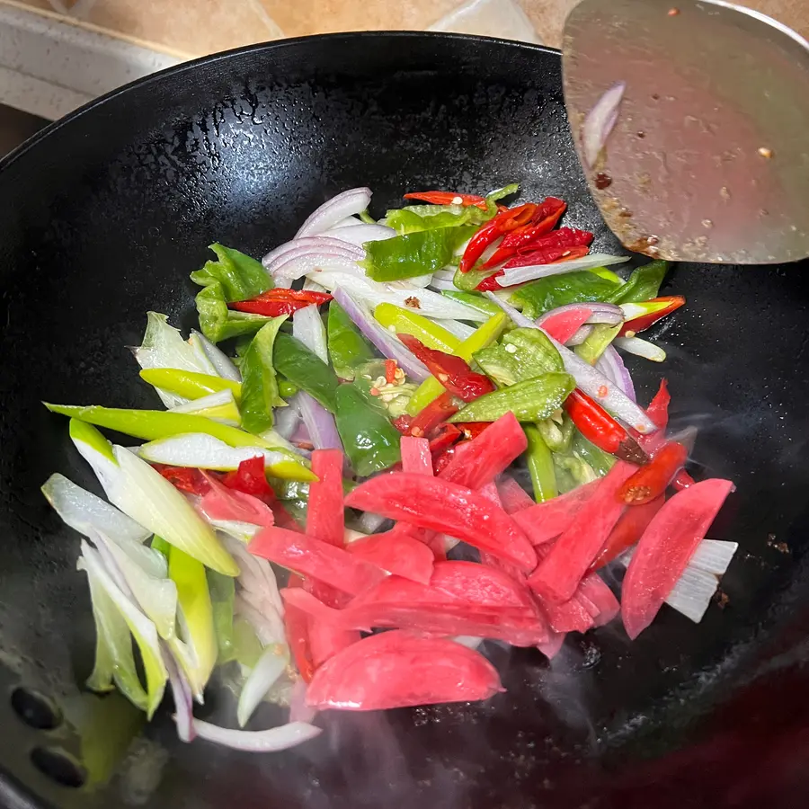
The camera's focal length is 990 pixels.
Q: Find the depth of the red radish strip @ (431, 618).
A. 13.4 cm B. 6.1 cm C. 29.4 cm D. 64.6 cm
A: C
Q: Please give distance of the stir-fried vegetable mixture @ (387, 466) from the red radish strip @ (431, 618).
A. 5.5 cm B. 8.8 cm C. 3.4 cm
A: A
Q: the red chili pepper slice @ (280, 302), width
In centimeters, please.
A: 0.9 cm
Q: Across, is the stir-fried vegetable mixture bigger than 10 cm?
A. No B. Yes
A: B
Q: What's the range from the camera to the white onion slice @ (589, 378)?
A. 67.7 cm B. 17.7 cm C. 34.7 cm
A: C
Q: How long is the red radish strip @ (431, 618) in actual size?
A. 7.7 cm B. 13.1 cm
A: A
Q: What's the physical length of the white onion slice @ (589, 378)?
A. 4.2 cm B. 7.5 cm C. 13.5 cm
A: B
